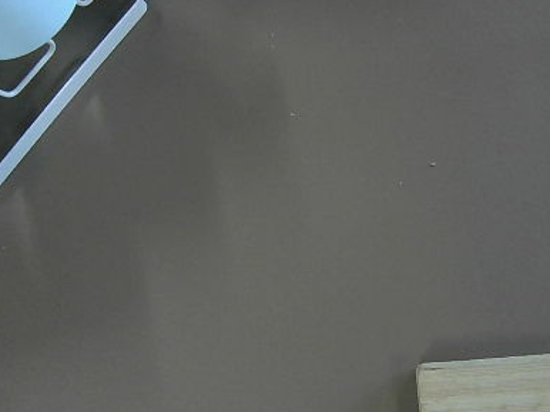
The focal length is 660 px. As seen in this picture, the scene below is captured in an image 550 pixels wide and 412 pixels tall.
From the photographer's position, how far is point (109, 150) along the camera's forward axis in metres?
0.424

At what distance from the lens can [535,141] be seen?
0.384 metres

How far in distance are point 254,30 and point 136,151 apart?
106mm

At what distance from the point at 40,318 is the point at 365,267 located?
0.655 feet

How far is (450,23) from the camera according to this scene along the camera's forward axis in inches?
15.75

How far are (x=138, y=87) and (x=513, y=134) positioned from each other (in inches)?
9.18

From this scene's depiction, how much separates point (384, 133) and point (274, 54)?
8.5 cm

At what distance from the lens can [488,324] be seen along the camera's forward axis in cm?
37.5

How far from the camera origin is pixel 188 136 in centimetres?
41.7

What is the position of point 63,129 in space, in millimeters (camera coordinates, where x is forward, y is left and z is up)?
(430, 132, 48)

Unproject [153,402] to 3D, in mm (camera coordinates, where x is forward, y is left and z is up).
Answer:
(400, 71, -116)

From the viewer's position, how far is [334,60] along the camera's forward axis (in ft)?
1.341

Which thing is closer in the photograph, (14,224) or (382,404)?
(382,404)

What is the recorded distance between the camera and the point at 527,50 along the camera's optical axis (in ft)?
1.282

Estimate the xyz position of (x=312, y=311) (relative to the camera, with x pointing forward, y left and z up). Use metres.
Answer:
(0.392, -0.022, -0.062)

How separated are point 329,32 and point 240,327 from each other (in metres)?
0.189

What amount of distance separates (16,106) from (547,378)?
1.168 feet

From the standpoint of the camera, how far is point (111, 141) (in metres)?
0.424

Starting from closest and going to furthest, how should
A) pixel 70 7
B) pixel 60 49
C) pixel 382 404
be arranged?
pixel 70 7, pixel 382 404, pixel 60 49

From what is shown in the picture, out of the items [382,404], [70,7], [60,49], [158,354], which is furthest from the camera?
[60,49]

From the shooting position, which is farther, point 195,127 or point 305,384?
point 195,127

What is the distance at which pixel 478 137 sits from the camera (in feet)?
1.277
